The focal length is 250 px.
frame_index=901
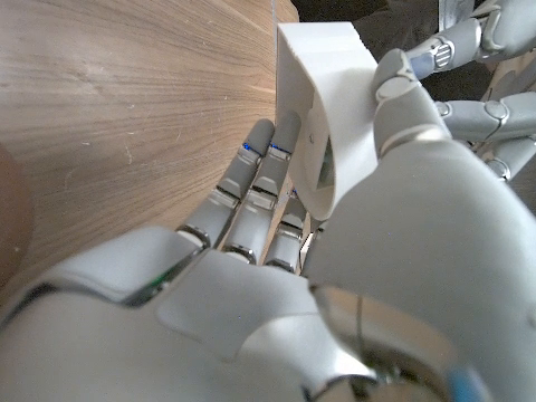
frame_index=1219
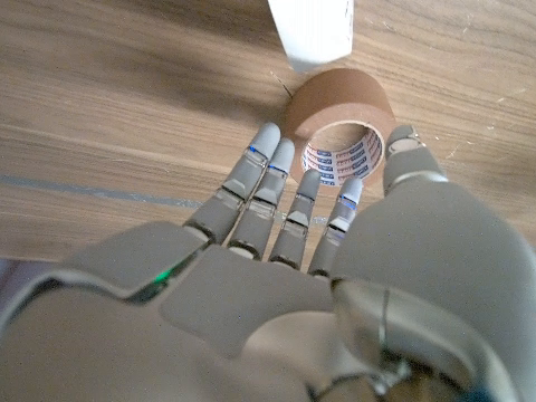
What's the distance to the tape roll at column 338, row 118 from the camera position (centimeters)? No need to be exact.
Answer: Roughly 21 centimeters
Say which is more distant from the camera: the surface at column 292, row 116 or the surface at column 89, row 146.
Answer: The surface at column 89, row 146
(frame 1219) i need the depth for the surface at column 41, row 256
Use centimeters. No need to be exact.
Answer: Roughly 52 centimeters
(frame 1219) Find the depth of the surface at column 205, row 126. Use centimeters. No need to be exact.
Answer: Roughly 28 centimeters
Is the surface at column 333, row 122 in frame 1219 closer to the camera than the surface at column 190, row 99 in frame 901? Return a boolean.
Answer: True
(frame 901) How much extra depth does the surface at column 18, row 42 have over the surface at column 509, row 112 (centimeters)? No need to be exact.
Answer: Roughly 7 centimeters
